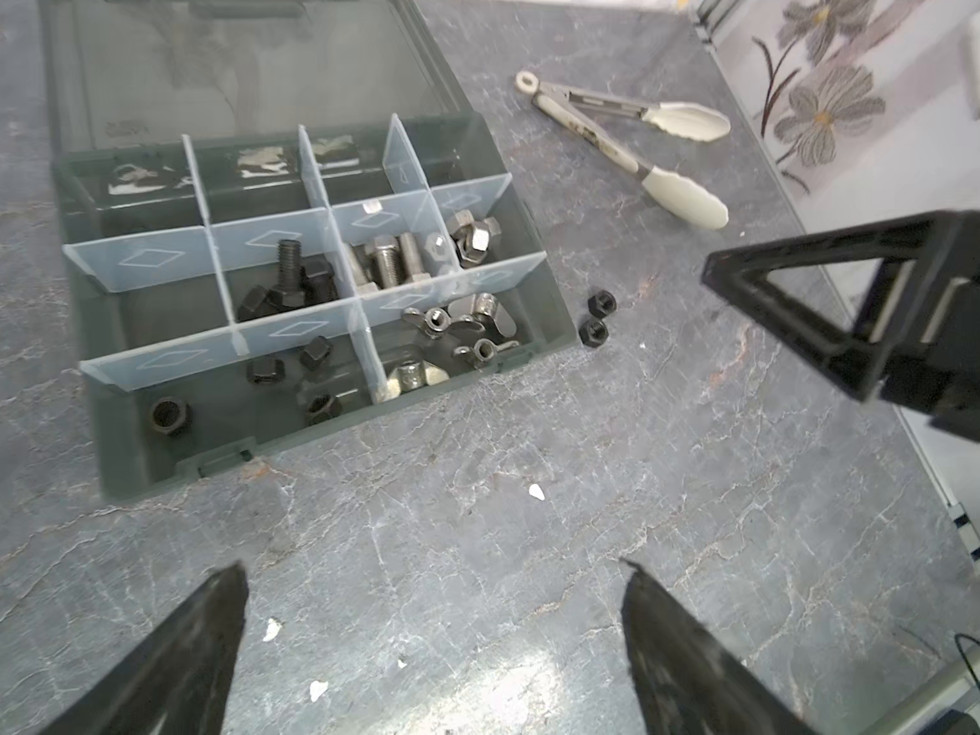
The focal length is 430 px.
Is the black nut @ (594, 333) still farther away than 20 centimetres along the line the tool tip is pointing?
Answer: yes
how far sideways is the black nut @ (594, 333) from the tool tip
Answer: The side-to-side move that centers the gripper on the black nut @ (594, 333) is 14.2 centimetres right.
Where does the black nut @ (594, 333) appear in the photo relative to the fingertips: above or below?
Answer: The black nut @ (594, 333) appears above the fingertips in the photo.
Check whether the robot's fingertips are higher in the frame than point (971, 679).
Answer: Yes.
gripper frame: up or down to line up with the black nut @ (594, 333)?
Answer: To aim directly at the black nut @ (594, 333), the end effector must shift, in its own frame, down.
